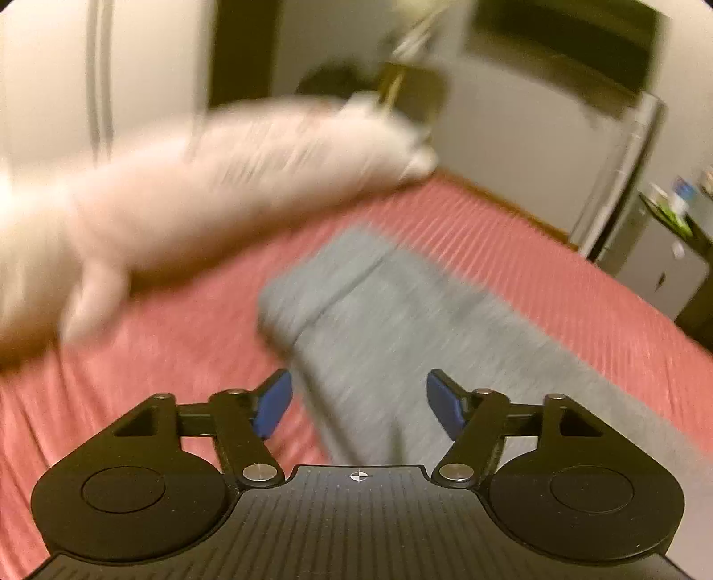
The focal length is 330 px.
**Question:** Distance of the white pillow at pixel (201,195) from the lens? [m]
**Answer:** about 0.238 m

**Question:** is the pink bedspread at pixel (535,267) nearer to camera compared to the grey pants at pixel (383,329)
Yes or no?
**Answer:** no

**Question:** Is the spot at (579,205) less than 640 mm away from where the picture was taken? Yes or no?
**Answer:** no

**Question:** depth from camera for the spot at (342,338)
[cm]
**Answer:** about 22.8 cm

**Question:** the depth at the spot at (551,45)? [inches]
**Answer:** about 43.6 in

